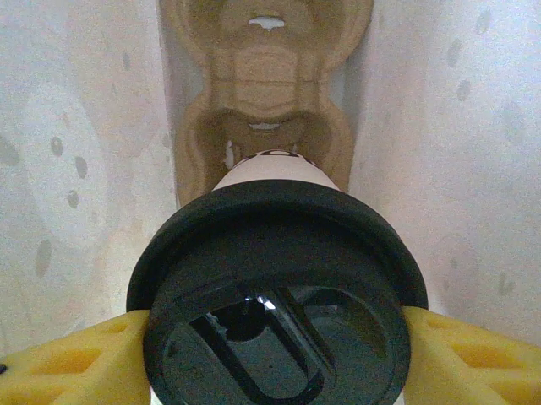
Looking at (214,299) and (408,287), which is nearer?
(214,299)

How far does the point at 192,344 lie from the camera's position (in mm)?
76

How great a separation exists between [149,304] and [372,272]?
0.062 m

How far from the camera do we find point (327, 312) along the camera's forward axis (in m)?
0.074

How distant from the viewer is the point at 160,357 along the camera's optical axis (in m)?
0.076

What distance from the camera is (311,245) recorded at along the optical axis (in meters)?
0.074

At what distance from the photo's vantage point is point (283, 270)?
0.068 meters

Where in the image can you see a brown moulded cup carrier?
(266,75)

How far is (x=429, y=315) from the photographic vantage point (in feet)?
0.277

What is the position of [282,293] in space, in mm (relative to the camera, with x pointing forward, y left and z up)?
(72, -2, -20)

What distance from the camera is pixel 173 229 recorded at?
0.082 metres

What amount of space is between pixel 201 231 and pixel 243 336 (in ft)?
0.090

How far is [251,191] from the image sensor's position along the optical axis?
81 millimetres

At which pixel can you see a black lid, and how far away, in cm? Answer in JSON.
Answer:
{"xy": [275, 296], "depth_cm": 7.2}

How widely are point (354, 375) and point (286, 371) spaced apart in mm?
17

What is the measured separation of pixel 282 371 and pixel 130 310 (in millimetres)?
46

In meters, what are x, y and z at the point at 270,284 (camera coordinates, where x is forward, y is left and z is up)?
(0.068, 0.000, -0.017)
